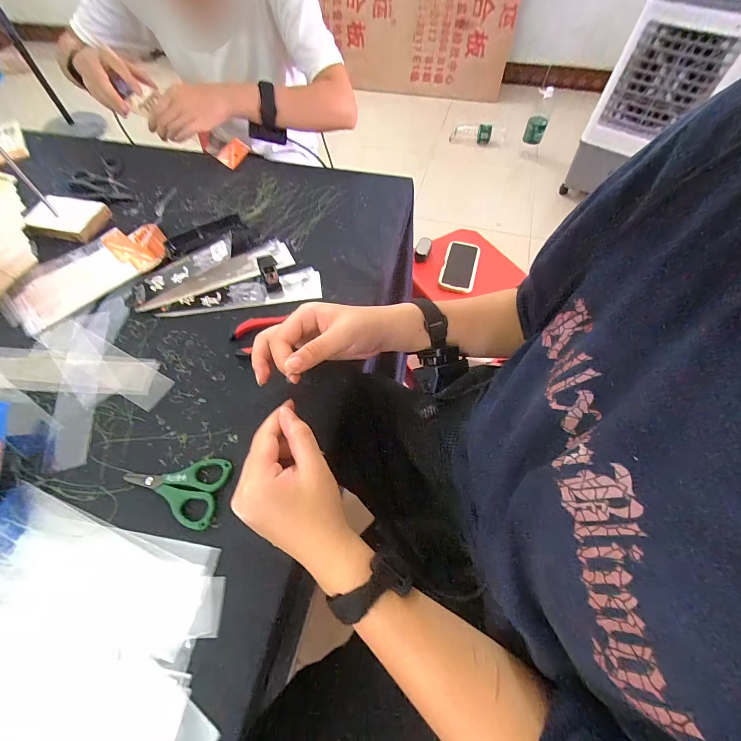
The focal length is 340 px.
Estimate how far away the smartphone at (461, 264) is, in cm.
89.9
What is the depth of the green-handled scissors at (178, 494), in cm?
31.4
